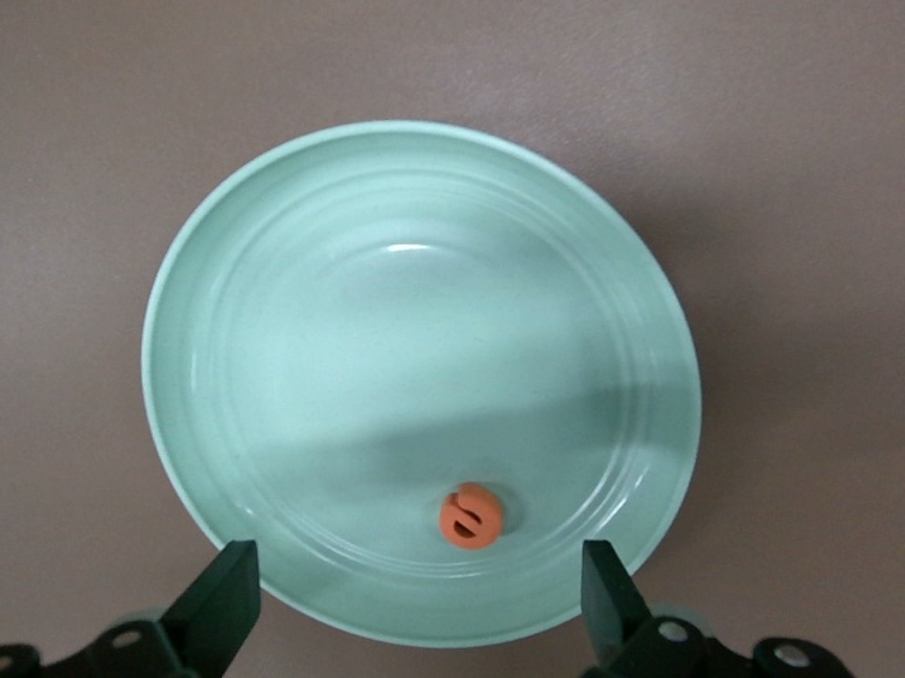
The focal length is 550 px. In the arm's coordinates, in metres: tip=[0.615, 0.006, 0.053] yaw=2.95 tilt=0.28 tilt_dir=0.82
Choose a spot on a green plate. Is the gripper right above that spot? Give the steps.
Green plate: pixel (400, 311)
Where the gripper would land: (451, 458)
Offset right in the image ≈ -0.018 m
Offset up in the image ≈ 0.059 m
Image right, in the arm's axes = (cos(yaw), sin(yaw)) = (cos(2.95), sin(2.95)) = (-0.982, 0.190)
Image up, in the arm's axes = (-sin(yaw), cos(yaw)) = (-0.190, -0.982)
Move = offset right * image right + offset up * image up = -0.018 * (-0.982, 0.190) + 0.059 * (-0.190, -0.982) = (0.006, -0.061) m
Goal = tip + move = (0.615, 0.006) + (0.006, -0.061) = (0.621, -0.055) m
Length of the move = sqrt(0.006^2 + (-0.061)^2) = 0.061 m
Lined up (within 0.02 m)? 0.061 >= 0.02, so no
